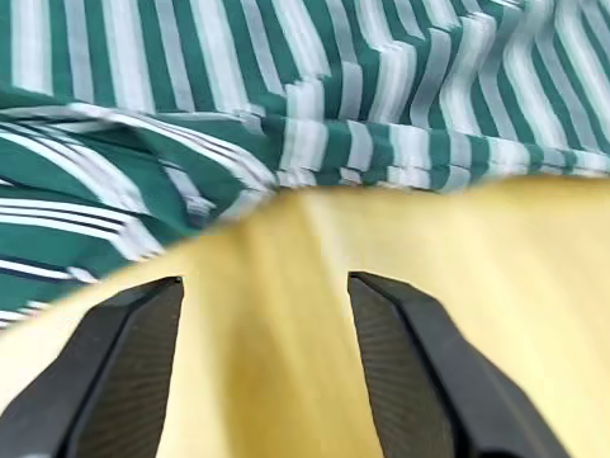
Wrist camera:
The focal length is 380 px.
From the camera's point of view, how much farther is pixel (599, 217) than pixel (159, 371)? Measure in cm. 9.4 cm
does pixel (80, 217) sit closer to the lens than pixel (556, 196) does yes
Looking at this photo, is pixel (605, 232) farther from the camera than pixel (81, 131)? yes
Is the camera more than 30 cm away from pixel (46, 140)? no
